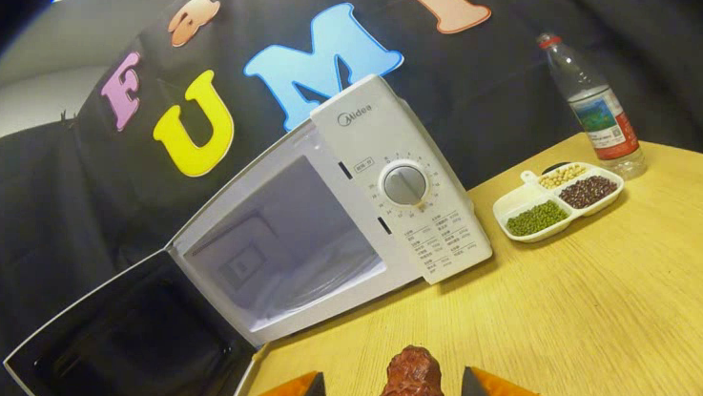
<question>Estimate the camera's range to the white microwave at 397,175.
A. 141 mm
B. 73 mm
C. 271 mm</question>
<answer>C</answer>
<question>Is the point at 305,340 farther from the camera than the point at 497,248?
A. No
B. Yes</question>
<answer>B</answer>
<question>I'd like to know how much farther the point at 165,237 is than the point at 628,138 from where the camera is.
A. 157 mm
B. 681 mm
C. 327 mm</question>
<answer>B</answer>
<question>So how far away from us is the point at 140,229 in this picture?
A. 1511 mm
B. 932 mm</question>
<answer>B</answer>
